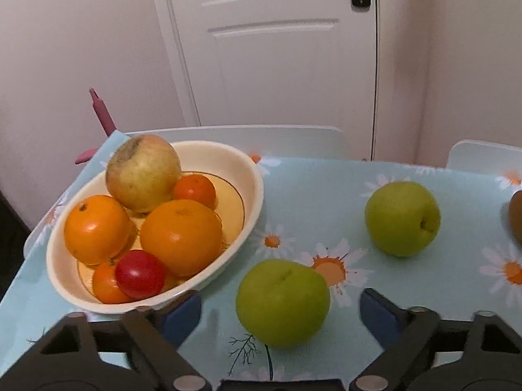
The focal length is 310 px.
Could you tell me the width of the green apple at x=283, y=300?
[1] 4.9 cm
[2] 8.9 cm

[1] 4.9 cm

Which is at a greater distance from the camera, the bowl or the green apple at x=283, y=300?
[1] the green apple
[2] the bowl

[2] the bowl

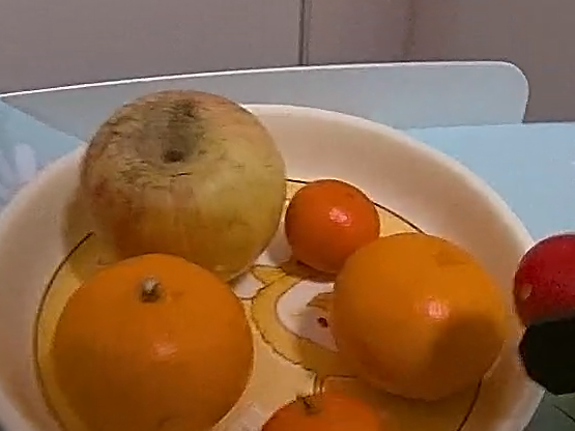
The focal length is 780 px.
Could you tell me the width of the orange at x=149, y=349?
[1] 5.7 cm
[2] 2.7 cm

[1] 5.7 cm

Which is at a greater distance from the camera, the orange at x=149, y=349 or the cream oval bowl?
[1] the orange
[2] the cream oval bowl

[2] the cream oval bowl

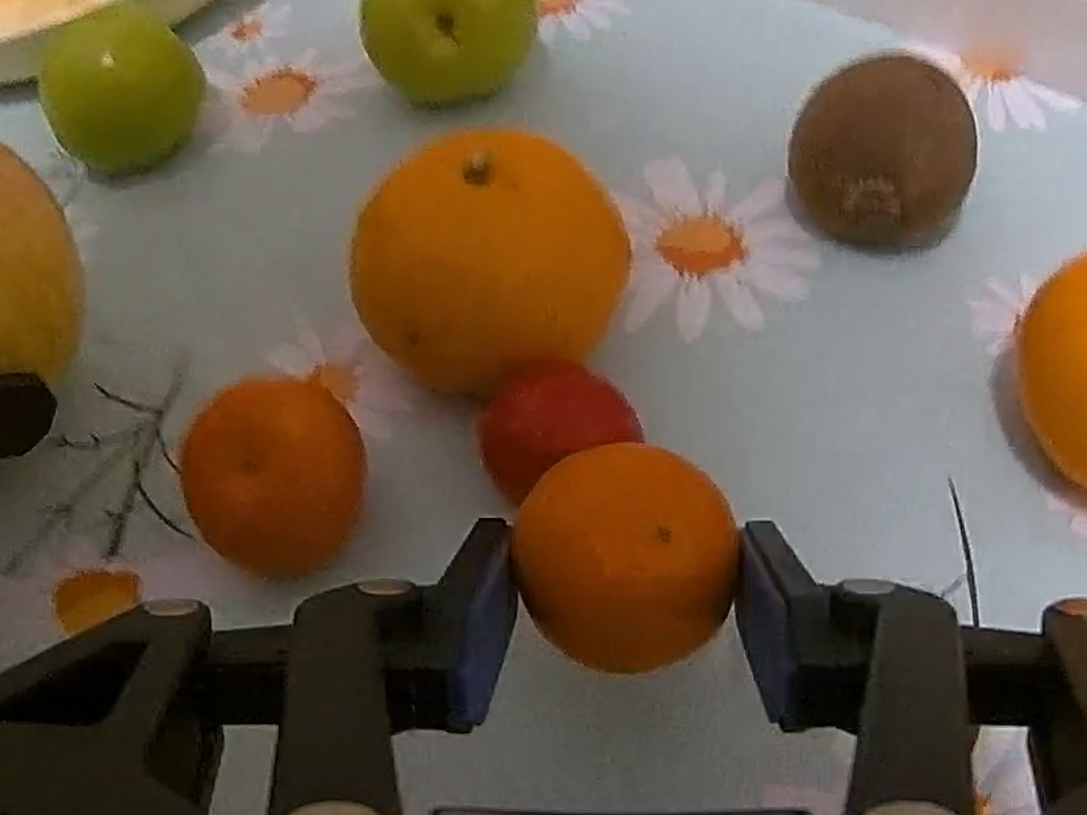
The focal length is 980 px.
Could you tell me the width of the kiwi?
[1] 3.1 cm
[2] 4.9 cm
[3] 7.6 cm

[2] 4.9 cm

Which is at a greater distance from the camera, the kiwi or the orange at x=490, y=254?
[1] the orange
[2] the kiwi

[2] the kiwi

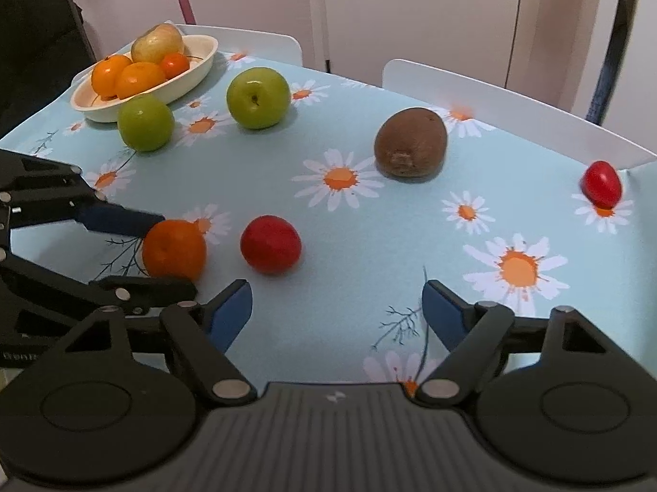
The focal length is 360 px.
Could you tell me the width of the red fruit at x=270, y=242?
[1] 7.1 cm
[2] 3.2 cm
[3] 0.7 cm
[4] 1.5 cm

[2] 3.2 cm

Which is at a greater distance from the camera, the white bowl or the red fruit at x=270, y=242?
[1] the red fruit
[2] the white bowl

[2] the white bowl

